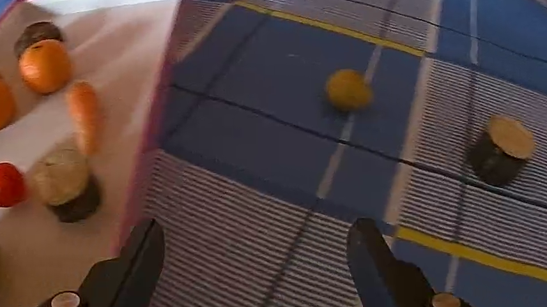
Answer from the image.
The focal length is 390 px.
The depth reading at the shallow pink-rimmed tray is 31.6cm.
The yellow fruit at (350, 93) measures 2.8cm across.
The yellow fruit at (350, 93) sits 22.7cm from the camera.
